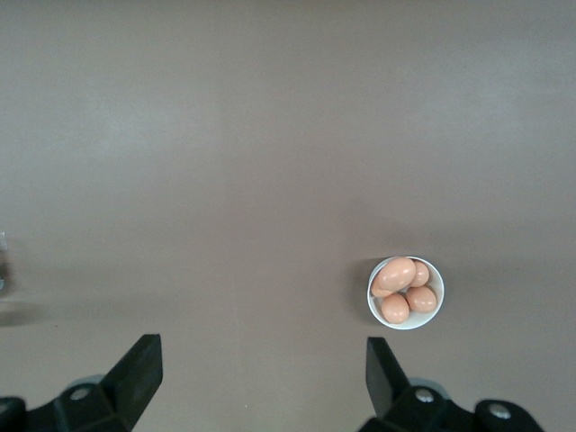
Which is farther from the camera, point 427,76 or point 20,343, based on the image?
point 20,343

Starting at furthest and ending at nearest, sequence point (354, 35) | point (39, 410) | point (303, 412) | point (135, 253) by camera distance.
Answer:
point (303, 412)
point (135, 253)
point (354, 35)
point (39, 410)

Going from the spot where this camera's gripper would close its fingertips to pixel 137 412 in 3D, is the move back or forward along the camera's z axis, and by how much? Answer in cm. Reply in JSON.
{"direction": "back", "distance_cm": 3.9}

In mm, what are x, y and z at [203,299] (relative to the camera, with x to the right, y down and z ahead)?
(-146, 138, 587)

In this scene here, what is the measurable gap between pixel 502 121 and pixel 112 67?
23.95 inches

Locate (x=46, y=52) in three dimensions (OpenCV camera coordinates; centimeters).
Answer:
(-37.3, -25.2, 52.7)

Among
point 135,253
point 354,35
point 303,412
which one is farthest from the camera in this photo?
point 303,412

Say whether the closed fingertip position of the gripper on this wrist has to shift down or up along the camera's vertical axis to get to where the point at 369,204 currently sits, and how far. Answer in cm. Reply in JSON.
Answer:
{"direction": "up", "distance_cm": 8.0}

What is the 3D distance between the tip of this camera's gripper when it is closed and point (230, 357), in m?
0.485

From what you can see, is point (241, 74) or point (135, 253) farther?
point (135, 253)

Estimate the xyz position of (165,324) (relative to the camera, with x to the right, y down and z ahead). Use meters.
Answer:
(-0.214, 0.183, 0.594)

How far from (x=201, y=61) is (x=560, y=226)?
630mm

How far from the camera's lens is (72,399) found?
10.2cm

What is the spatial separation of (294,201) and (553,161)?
1.364 ft

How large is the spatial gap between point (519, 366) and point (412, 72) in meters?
0.531

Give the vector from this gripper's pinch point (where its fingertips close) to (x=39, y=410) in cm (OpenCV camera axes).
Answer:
(-6.6, -0.1, -5.8)

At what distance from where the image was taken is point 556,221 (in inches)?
22.11

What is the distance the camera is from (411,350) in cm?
59.8

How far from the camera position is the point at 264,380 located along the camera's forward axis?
609 mm

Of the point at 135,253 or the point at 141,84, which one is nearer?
the point at 141,84

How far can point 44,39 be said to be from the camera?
1.721ft

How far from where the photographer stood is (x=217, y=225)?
1.861 feet

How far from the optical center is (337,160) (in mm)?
549

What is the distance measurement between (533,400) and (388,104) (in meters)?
0.574

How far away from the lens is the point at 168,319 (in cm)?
59.3

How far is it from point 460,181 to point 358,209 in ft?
0.550

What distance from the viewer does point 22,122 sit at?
21.42 inches
